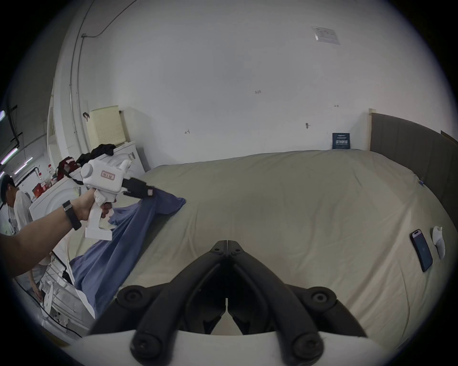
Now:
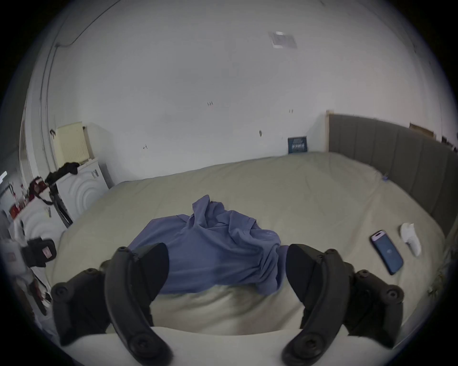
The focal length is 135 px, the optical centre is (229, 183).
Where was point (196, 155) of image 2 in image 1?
[241, 142]
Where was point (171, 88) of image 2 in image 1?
[216, 74]
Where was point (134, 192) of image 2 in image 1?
[175, 175]
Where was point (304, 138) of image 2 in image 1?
[347, 134]
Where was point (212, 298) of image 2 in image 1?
hidden
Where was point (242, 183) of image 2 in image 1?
[294, 173]
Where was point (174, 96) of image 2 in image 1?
[219, 82]
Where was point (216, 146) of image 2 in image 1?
[262, 135]
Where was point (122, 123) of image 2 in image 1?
[163, 107]
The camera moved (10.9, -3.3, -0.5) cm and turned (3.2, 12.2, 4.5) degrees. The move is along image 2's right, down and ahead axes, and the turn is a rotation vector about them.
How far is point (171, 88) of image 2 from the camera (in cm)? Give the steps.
Match in image 1: (216, 74)
Lens distortion: too large to triangulate
Estimated depth ~ 81.8 cm
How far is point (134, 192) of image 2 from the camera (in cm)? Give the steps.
Match in image 1: (175, 175)
Lens distortion: too large to triangulate
Estimated depth ~ 80.4 cm
